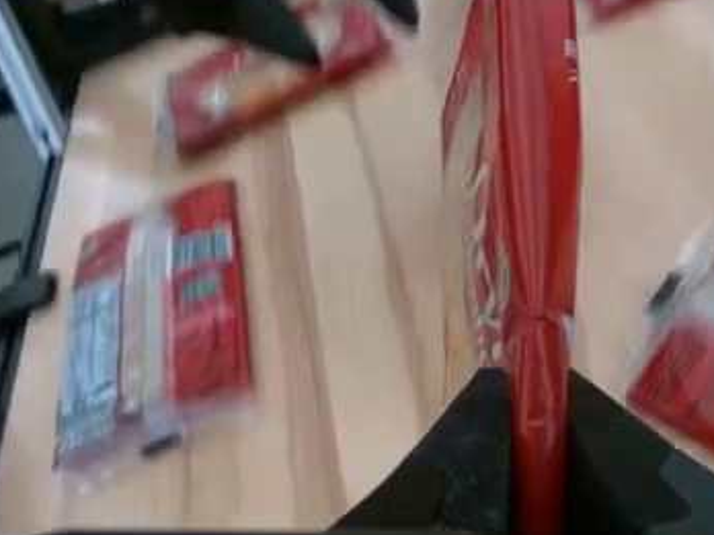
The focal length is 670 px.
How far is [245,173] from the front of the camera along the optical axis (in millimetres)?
420

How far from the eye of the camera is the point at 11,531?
32.2cm

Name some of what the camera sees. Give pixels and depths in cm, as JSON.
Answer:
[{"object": "bag", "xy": [522, 390], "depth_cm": 8.3}]

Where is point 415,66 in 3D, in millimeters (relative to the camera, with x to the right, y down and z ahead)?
(38, -125, 416)

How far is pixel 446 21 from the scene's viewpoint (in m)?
0.432

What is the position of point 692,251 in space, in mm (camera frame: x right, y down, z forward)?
(140, -7, 261)

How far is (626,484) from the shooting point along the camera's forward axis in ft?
0.206

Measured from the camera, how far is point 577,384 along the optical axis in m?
0.093

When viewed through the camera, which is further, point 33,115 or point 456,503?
point 33,115

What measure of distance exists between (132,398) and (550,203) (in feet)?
0.923

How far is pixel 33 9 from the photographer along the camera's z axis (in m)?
0.561

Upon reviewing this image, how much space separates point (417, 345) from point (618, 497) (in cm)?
23.0

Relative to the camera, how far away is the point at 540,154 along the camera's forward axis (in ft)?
0.286

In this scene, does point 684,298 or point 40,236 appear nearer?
point 684,298

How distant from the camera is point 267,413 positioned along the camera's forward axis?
0.993 ft

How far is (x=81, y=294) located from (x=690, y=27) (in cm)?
36.6

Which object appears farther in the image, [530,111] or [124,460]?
[124,460]

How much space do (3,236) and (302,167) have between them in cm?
190.7
